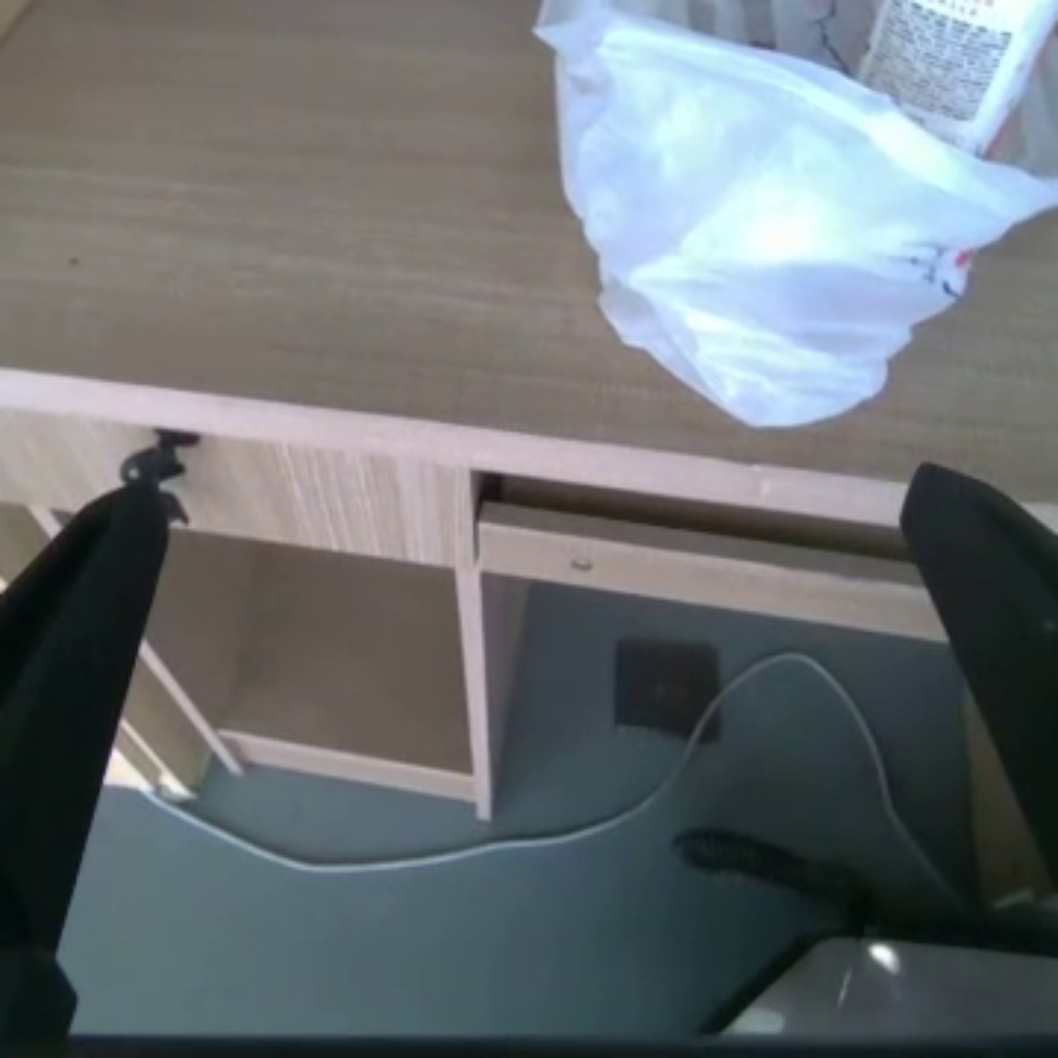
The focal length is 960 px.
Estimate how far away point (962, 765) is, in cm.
101.7
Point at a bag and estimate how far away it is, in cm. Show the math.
Position in the image: (789, 218)
Endpoints: (577, 213), (1038, 213)
Span in pixels = 1038 - 577 = 461 px
Real span ≈ 16.9 cm
Depth = focal length * real span / span in pixels = 960 * 16.9 / 461 = 35.2 cm
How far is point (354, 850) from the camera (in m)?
1.00
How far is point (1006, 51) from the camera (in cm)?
36.0
